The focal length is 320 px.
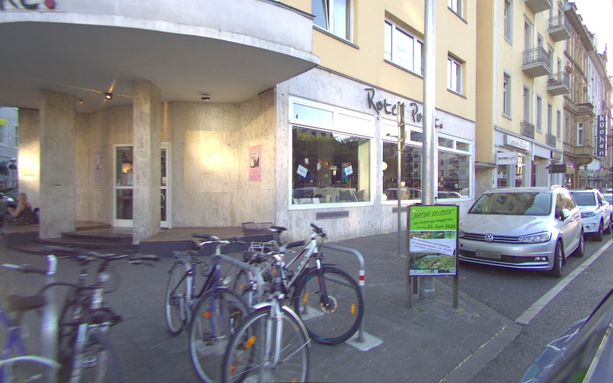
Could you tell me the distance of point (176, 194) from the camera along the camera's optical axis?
27.1 ft

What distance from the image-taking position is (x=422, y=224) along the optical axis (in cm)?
398

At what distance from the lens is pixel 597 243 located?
905 centimetres

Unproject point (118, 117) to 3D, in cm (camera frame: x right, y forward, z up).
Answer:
(-504, 870, 187)

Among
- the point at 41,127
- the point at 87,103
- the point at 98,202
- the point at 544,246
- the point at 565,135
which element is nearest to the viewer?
the point at 544,246

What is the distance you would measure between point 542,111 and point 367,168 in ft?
64.4

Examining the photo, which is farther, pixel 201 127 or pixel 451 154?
pixel 451 154

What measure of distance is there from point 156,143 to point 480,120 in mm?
15676

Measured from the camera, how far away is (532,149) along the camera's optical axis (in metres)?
19.9

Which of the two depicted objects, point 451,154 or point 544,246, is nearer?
point 544,246

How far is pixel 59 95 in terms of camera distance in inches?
295

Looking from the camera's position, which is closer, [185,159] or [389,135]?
[185,159]

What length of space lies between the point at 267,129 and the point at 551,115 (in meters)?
25.7

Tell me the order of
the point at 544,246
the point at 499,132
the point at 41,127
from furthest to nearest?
the point at 499,132 → the point at 41,127 → the point at 544,246

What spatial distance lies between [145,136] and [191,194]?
206 centimetres

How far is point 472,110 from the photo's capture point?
14045mm

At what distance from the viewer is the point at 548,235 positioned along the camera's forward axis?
18.3ft

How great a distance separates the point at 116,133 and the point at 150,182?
3064mm

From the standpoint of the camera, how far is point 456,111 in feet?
42.6

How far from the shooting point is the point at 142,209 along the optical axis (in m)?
6.68

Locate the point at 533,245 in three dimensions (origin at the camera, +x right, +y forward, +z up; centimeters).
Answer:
(394, 540, -94)

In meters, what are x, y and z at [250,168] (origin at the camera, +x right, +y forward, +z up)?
(-1.31, 7.93, 0.47)

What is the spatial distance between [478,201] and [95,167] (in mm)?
10455
